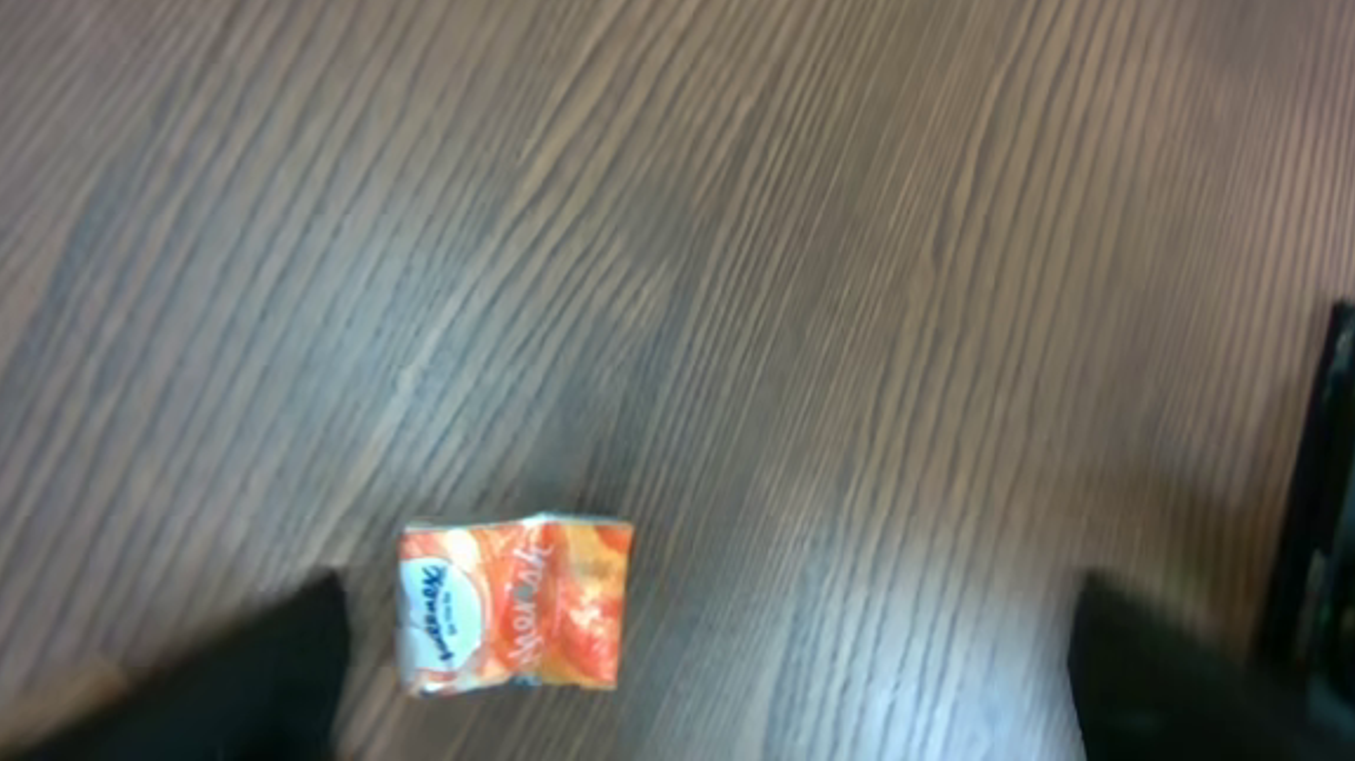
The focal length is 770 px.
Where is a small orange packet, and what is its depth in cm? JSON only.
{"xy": [512, 585], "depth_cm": 23.9}
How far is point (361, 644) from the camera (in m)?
0.092
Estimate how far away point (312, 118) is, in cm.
27.6
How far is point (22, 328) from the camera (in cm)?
24.6
